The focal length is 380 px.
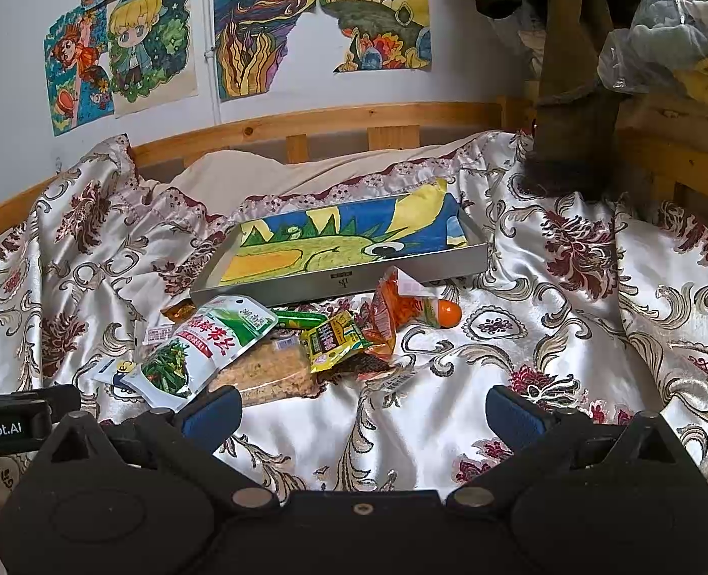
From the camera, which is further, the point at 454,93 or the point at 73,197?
the point at 454,93

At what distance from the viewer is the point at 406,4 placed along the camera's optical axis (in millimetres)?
723

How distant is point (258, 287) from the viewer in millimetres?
418

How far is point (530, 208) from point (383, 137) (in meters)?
0.45

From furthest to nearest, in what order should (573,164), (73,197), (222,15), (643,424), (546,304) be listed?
1. (222,15)
2. (73,197)
3. (573,164)
4. (546,304)
5. (643,424)

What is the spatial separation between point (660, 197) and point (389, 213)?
0.44 m

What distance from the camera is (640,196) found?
1.389ft

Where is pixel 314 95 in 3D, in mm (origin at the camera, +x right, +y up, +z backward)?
(-99, 469, -836)

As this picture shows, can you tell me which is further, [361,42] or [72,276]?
[361,42]

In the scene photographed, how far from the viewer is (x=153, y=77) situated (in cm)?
77.2

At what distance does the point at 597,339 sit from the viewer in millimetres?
289

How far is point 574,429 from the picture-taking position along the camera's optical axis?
7.3 centimetres

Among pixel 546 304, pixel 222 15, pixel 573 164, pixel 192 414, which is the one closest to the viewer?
pixel 192 414

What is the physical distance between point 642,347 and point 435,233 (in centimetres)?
34.3

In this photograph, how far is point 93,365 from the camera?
0.34 metres

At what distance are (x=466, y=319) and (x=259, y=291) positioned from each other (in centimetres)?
23.2

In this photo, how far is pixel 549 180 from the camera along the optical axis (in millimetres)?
498

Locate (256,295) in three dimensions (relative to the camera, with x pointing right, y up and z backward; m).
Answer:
(-0.112, -0.009, -0.425)

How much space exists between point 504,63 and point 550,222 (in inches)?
23.75

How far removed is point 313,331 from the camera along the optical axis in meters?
0.39

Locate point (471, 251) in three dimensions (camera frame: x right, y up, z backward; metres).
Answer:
(0.130, 0.040, -0.404)

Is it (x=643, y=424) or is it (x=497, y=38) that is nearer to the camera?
(x=643, y=424)

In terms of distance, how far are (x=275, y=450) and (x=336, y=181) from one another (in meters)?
0.60
